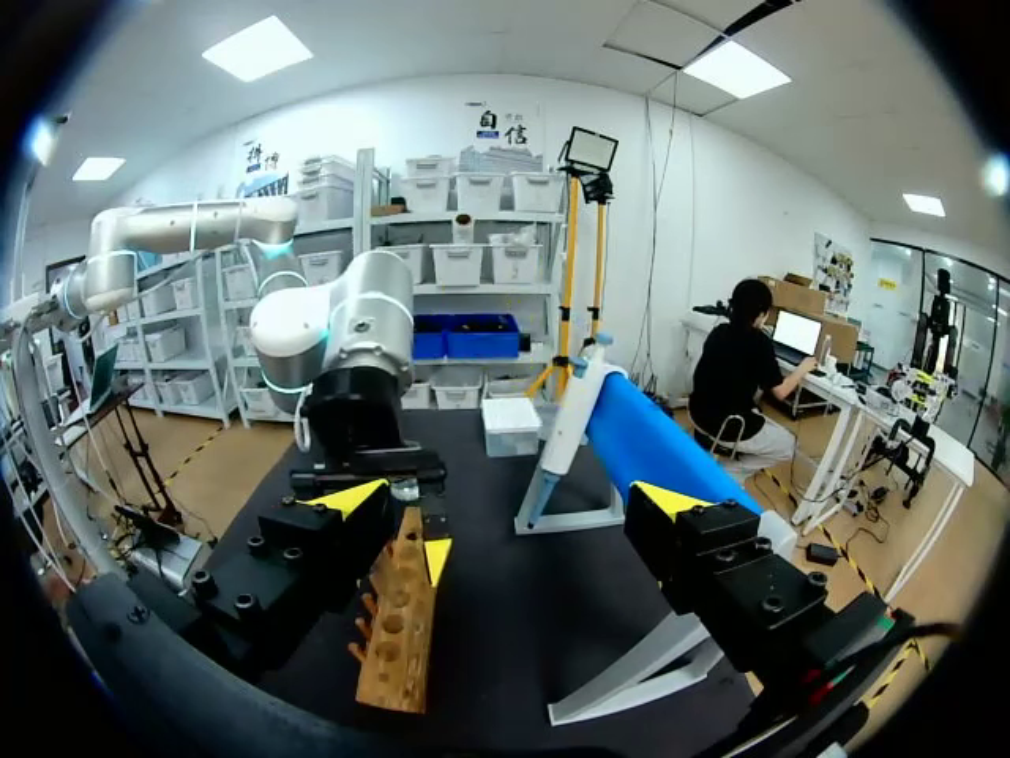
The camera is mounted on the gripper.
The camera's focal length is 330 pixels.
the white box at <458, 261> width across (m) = 0.25
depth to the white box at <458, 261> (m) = 1.70
